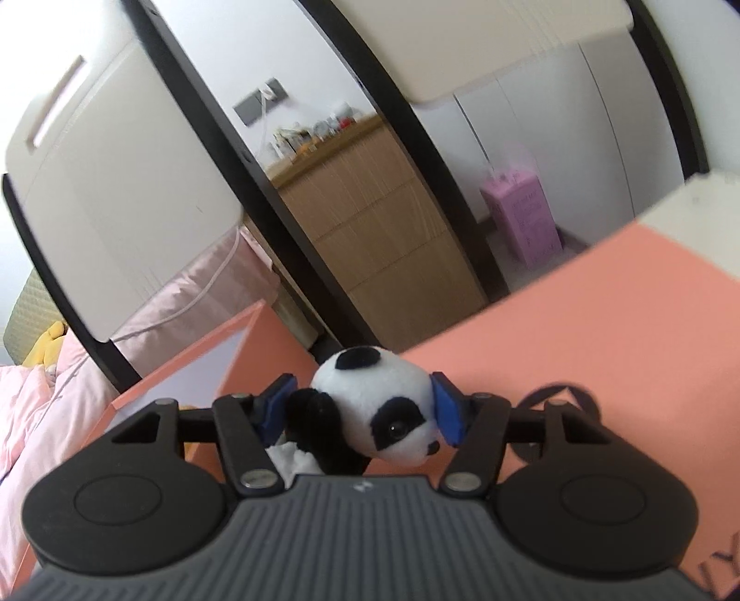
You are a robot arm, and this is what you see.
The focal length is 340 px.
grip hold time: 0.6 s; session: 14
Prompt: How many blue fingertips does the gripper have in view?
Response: Two blue fingertips

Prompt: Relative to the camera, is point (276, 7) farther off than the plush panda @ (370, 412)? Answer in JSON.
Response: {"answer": true}

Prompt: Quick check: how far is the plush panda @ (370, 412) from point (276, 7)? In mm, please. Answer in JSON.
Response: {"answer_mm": 1250}

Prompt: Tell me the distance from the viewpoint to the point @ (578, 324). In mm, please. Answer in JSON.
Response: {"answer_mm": 180}

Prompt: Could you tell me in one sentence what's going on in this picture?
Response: A black gripper with blue fingertips is holding a plush panda in front of salmon-coloured cardboard, with a pink bed and a wooden cabinet in the background.

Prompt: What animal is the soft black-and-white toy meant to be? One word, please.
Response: Panda

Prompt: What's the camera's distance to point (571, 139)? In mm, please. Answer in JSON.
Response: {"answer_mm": 542}

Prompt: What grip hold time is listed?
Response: The grip hold time listed is 0.6 s.

